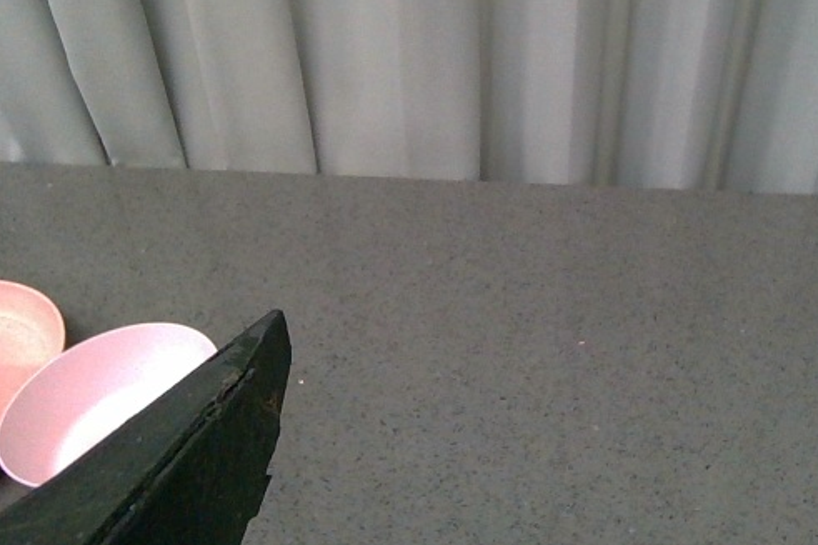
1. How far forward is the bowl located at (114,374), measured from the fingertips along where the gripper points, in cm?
23 centimetres.
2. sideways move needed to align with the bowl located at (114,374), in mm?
259 millimetres left.
